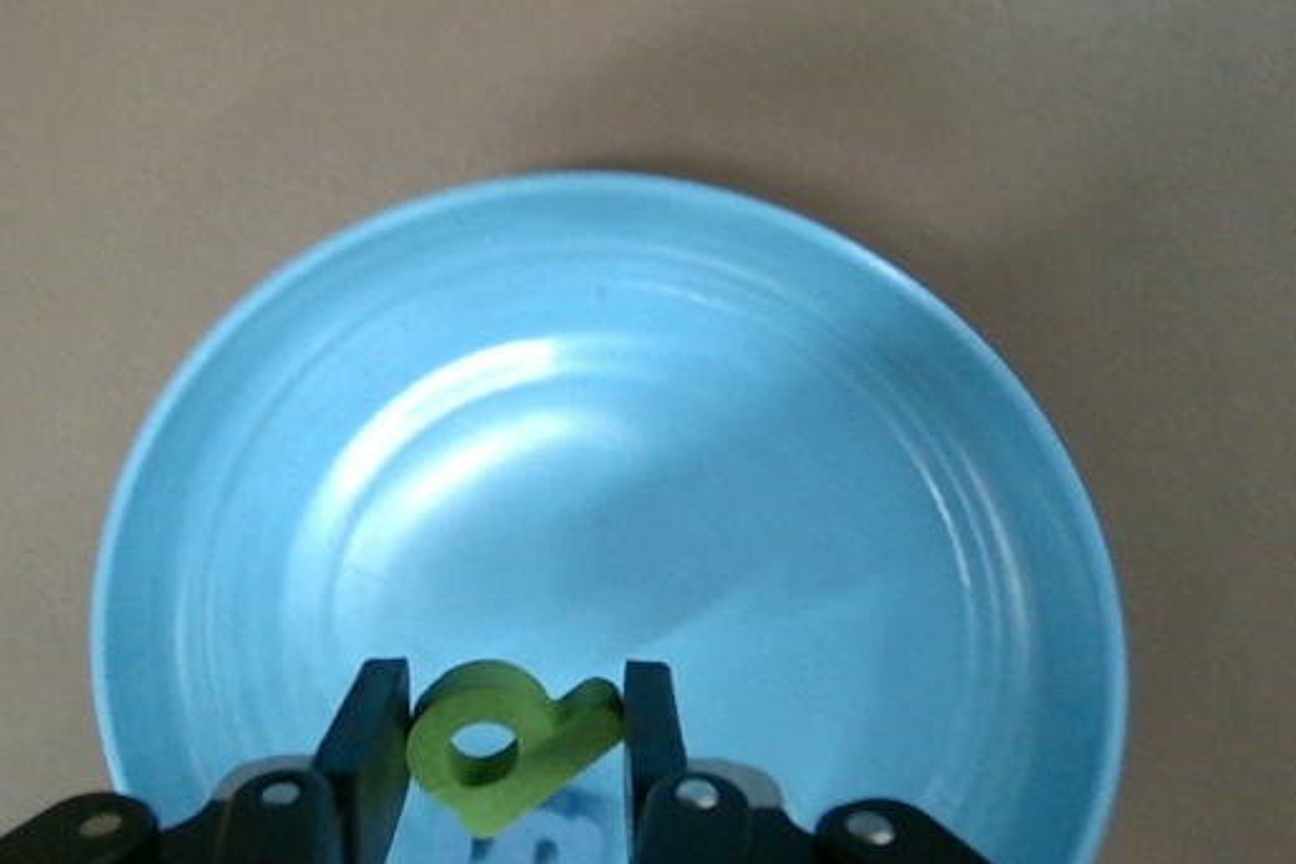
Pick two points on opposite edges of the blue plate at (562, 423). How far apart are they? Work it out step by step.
True size: about 18.5 cm
Edges: (124, 470), (1107, 565)
Size in pixels = sqrt((1107 - 124)^2 + (565 - 470)^2) = 988 px
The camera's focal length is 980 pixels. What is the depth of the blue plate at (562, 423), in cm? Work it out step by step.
Depth = focal length * true size / size in pixels = 980 * 18.5 / 988 = 18.4 cm
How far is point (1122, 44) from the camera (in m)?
0.186
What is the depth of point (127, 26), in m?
0.206
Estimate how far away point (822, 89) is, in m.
0.193
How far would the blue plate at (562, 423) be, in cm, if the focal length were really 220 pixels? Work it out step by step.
Depth = focal length * true size / size in pixels = 220 * 18.5 / 988 = 4.1 cm
